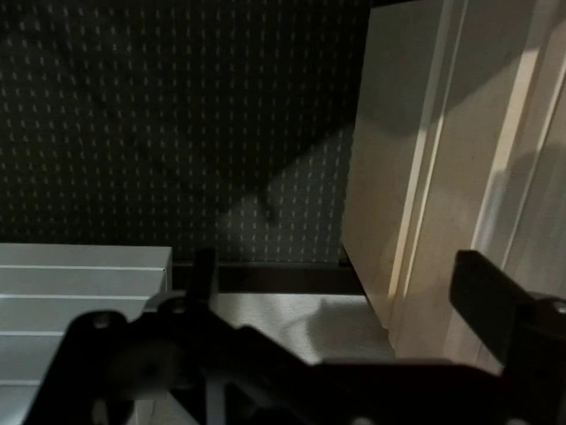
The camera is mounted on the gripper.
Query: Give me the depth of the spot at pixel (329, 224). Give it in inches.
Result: 35.1
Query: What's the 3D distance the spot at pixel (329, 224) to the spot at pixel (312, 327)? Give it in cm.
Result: 24.6
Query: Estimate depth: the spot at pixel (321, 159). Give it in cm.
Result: 83.4
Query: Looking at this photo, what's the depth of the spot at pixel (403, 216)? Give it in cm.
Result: 53.5
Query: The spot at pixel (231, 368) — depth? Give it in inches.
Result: 3.4
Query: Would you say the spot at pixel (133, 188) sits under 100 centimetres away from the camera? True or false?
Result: True
